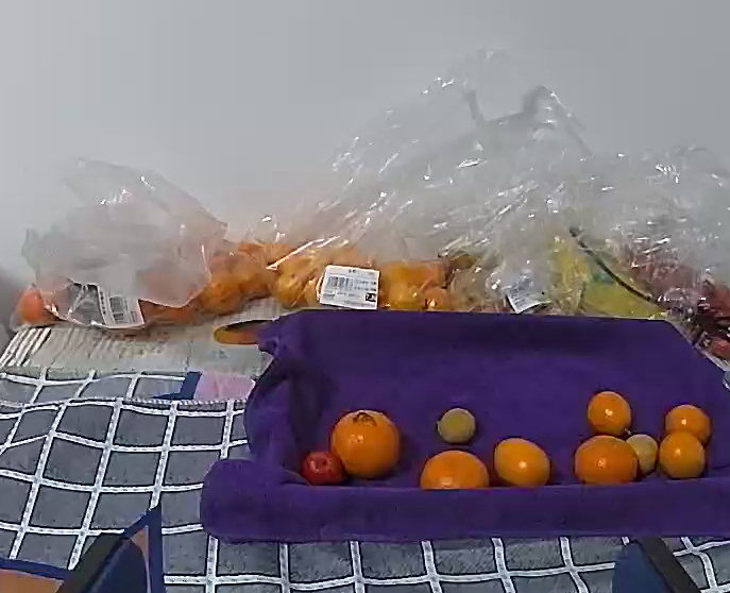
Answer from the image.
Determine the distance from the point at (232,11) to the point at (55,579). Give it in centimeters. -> Approximately 49.8 centimeters
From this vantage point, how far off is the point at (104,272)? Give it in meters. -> Approximately 0.442 meters
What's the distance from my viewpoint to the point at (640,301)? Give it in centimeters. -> Approximately 57.5 centimeters
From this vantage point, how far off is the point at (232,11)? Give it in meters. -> Approximately 0.567 meters
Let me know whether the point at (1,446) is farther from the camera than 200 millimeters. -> Yes
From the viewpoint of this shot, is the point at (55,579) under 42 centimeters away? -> Yes
